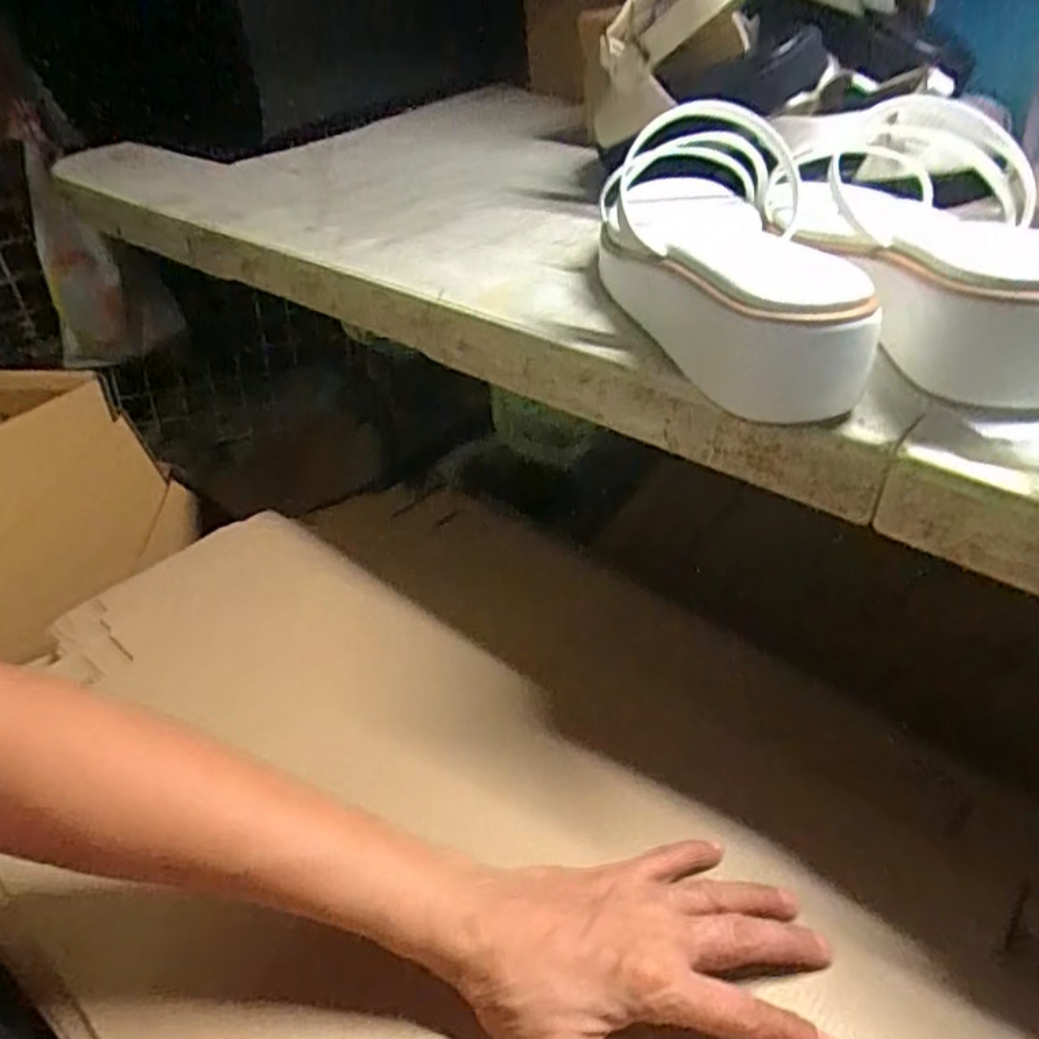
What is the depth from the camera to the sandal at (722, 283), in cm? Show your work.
Edges: (651, 121), (836, 419)
Physical size parallel to the image plane ≈ 18.6 cm
Apparent size = √((836 − 651)² + (419 − 121)²) = 351 px
Focal length ≈ 780 px
Distance = focal length × physical size ÷ apparent size = 780 × 18.6 ÷ 351 = 41.3 cm
